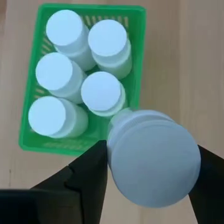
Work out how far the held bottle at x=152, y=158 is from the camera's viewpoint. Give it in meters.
Around 0.077 m.
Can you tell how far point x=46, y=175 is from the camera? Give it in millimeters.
Around 249 mm.
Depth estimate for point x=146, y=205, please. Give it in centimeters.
Around 7.9 cm.
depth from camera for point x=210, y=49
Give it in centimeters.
Around 24.2 cm.
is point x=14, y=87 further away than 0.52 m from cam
No.
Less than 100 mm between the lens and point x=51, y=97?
No.
